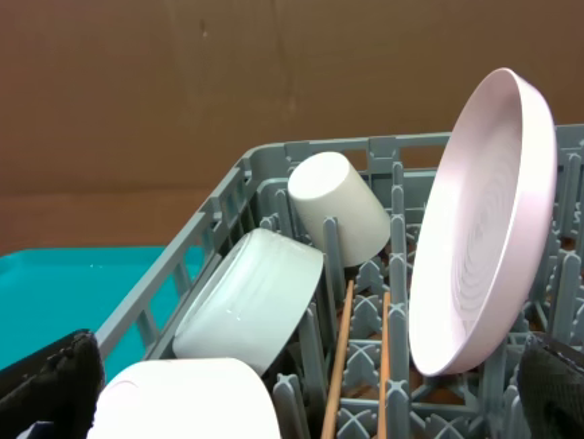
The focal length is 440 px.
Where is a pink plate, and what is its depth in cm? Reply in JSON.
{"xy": [487, 221], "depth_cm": 27.6}
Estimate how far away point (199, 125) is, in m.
0.647
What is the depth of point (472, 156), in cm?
31.6
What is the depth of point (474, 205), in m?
0.304
